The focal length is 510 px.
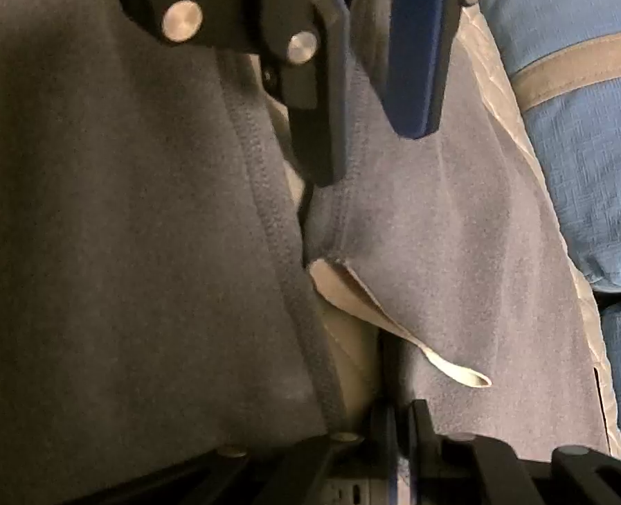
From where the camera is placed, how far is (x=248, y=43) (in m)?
0.096

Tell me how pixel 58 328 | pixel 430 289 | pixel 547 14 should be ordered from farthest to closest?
pixel 547 14
pixel 430 289
pixel 58 328

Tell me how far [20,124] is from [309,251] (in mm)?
83

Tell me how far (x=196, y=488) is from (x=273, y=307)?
0.057 metres

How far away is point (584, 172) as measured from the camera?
371 millimetres

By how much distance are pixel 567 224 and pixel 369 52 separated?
0.269 meters

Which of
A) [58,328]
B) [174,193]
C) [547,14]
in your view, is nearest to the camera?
[58,328]

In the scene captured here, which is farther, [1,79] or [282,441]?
[282,441]

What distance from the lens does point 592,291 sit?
14.90 inches

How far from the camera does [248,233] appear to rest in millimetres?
128

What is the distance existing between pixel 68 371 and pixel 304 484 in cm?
4.6

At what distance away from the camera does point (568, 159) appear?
381mm

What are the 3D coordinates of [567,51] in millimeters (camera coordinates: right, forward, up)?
(215, 384, 180)

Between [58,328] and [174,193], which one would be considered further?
[174,193]

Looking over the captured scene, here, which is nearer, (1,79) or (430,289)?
(1,79)

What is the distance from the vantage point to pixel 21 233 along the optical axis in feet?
0.277

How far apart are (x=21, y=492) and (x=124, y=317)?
0.040 m

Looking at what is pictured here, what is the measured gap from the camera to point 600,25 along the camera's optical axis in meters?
0.366

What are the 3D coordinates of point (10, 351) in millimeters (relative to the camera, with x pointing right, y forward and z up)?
(-52, 77, -16)

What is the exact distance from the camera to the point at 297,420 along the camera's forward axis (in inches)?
4.76

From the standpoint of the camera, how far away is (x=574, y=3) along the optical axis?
37.9 cm

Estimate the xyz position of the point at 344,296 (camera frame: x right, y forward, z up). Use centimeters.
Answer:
(0.9, 14.4, -1.2)

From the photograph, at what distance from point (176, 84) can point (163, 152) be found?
21 millimetres
